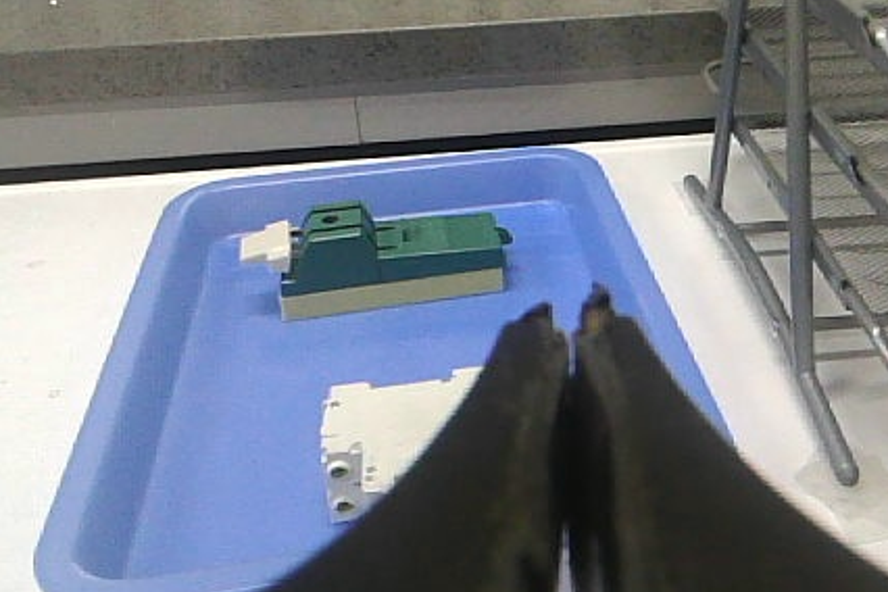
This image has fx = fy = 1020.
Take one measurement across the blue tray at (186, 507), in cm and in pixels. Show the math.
True size ≈ 27.7 cm
Opposite edges: (75, 442), (639, 249)
Size in the image = √((639 − 75)² + (442 − 249)²) = 596 px
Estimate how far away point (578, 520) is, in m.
0.11
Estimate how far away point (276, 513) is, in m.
0.42
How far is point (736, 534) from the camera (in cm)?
7.3
